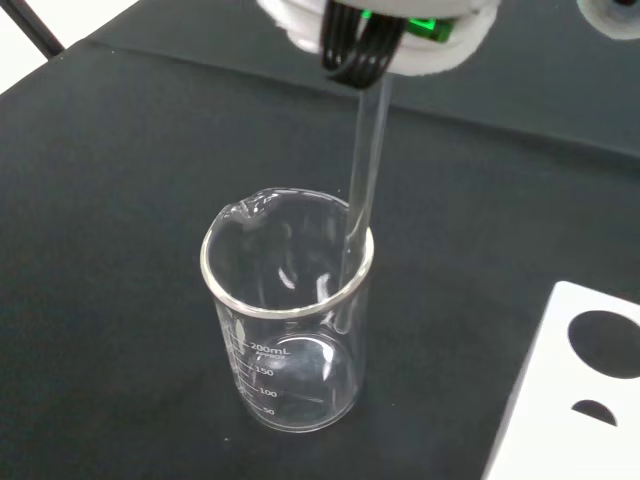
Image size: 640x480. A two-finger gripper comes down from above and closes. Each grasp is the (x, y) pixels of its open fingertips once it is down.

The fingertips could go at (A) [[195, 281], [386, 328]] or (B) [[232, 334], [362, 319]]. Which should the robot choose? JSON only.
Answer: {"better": "A", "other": "too_narrow"}

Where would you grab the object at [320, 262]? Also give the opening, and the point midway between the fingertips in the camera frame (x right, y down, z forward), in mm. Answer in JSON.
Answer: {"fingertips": [[184, 303], [395, 280]], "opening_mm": 89, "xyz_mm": [-13, 22, 258]}

